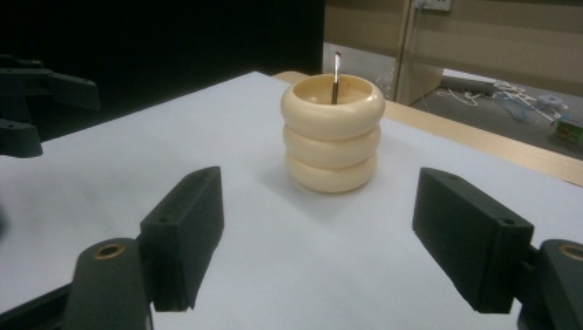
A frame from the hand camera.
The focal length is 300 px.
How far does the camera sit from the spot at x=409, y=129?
around 16.5 inches

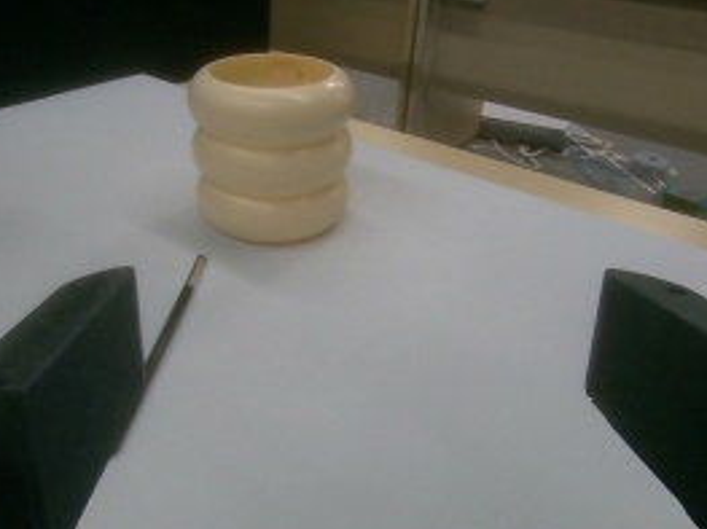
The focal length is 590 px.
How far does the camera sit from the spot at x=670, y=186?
around 87.0 inches

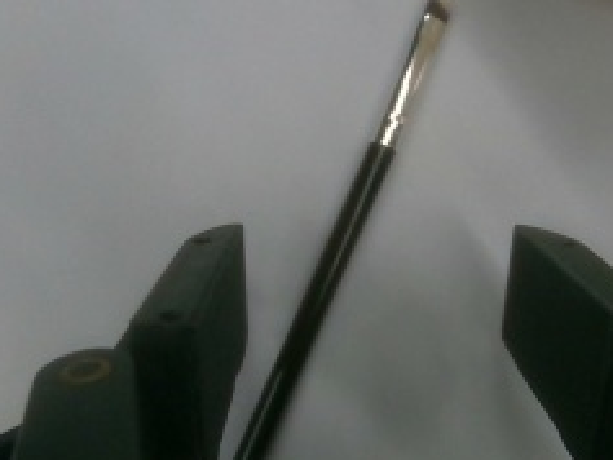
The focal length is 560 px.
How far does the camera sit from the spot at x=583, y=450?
around 2.9 inches

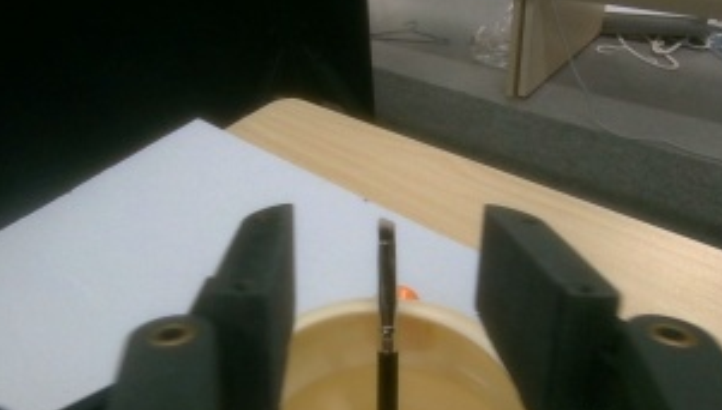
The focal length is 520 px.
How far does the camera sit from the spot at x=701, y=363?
around 2.5 inches

